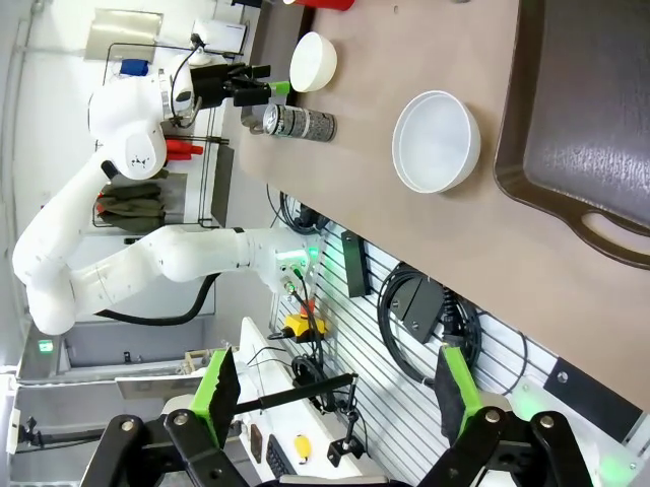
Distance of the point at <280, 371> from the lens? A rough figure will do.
102 cm.
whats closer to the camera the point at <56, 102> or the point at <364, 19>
The point at <364, 19>.
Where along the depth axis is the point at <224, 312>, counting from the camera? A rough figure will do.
407 cm.
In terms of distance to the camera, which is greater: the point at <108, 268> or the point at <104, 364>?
The point at <104, 364>.
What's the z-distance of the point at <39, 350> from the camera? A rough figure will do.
308 cm.
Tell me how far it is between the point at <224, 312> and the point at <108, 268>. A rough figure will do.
348 cm.
